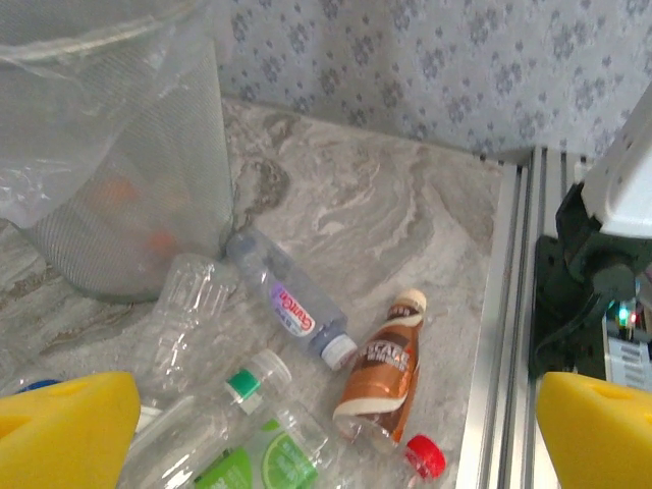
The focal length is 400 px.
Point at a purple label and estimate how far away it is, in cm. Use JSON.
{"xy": [292, 316], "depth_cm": 37.8}
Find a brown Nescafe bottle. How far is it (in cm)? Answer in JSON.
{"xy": [381, 386], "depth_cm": 32.4}
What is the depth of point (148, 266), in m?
0.402
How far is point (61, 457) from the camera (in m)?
0.069
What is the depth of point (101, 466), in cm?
8.0
